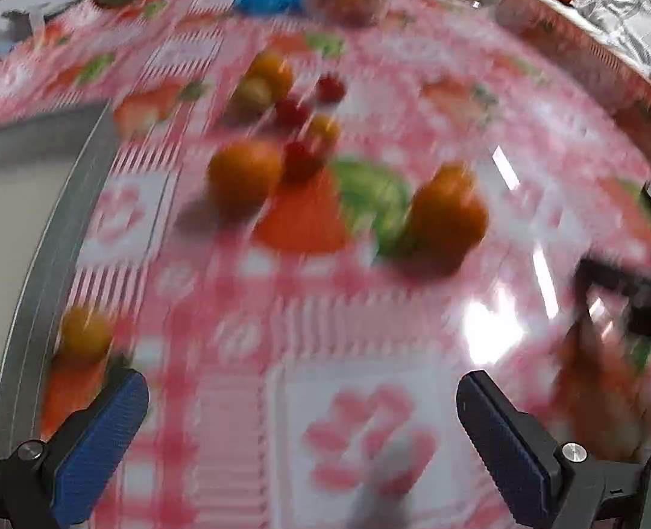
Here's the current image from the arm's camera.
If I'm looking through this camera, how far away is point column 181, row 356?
Roughly 14.2 cm from the viewpoint.
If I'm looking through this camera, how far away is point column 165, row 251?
Roughly 17.3 cm from the viewpoint.
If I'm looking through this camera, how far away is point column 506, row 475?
Roughly 7.4 cm from the viewpoint.
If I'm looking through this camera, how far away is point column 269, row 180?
Roughly 17.7 cm from the viewpoint.
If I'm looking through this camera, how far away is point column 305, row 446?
Roughly 12.5 cm from the viewpoint.
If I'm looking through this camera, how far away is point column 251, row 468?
Roughly 11.8 cm from the viewpoint.
